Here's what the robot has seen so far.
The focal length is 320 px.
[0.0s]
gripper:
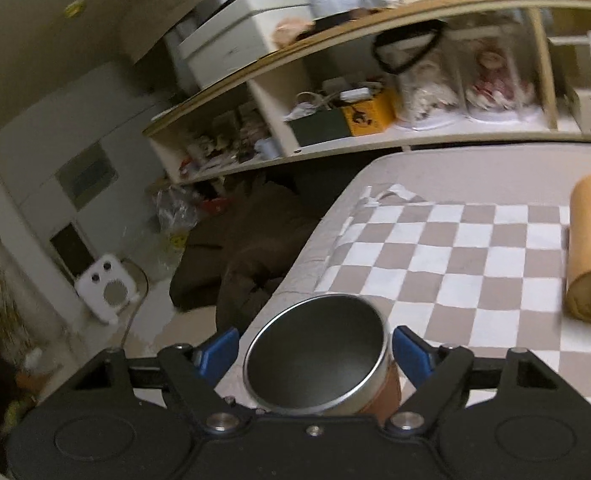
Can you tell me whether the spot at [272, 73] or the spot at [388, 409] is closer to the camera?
The spot at [388, 409].
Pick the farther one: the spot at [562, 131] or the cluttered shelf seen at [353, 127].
The cluttered shelf seen at [353, 127].
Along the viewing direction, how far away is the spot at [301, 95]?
80.7 cm.
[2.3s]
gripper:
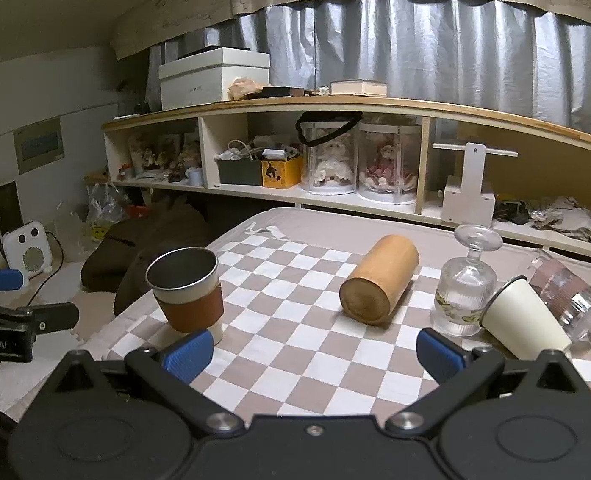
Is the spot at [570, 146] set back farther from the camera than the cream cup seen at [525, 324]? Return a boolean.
True
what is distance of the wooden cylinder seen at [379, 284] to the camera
34.1 cm.
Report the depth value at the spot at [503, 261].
53.4 cm.
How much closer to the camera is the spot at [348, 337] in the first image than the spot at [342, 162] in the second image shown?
73.4 cm.
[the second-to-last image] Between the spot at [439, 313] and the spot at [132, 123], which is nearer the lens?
The spot at [439, 313].
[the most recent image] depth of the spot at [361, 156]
86.9 cm.
